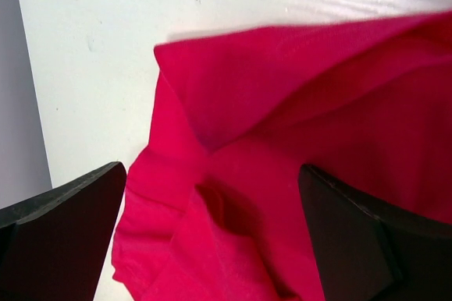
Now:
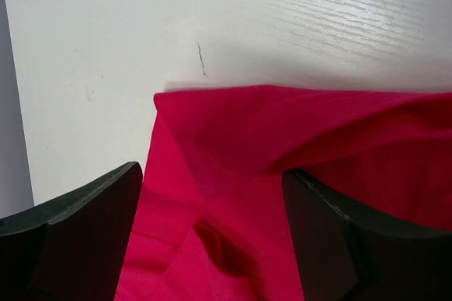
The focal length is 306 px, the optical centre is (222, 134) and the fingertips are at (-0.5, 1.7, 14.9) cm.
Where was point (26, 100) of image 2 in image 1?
[36, 64]
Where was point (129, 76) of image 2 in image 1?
[128, 17]
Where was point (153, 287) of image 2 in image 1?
[164, 257]
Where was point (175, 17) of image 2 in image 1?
out of view
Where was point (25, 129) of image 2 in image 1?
[37, 93]
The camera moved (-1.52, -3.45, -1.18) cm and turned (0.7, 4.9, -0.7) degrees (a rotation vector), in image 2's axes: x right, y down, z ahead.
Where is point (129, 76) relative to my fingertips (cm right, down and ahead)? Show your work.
In image 1: (128, 17)
Lens distortion: small
With the camera's turn undone = (128, 17) rotated by (-0.7, -4.9, 0.7) degrees = (101, 16)
Shift in y = 16 - 76 = -60 px
Pixels from centre = 16 - 134 = -118 px
Depth = (focal length × move down - pixels from centre × move ahead) / shift = (306 × (-3.45) - (-118) × (-1.18)) / (-60) = (-1055.7 - 139.24) / (-60) = -1194.94 / (-60) = 19.9 cm
Right of the camera = (x - centre x) × depth / focal length = (129 - 222) × 19.9 / 306 = -6.0 cm
Down from the camera = (y - centre y) × depth / focal length = (76 - 134) × 19.9 / 306 = -3.8 cm
From the fingertips = (right, down, depth) - fingertips = (-6.0, -3.8, 19.9) - (-0.5, 1.7, 14.9) = (-5.5, -5.5, 5.0) cm
Between the fingers? no
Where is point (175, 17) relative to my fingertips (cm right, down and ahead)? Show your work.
In image 1: out of view, so can't triangulate
Depth ≈ 16.2 cm
Right of the camera = (x - centre x) × depth / focal length = (175 - 222) × 16.2 / 306 = -2.5 cm
Down from the camera = (y - centre y) × depth / focal length = (17 - 134) × 16.2 / 306 = -6.2 cm
From the fingertips = (right, down, depth) - fingertips = (-2.5, -6.2, 16.2) - (-0.5, 1.7, 14.9) = (-2.0, -7.9, 1.3) cm
Between the fingers? no
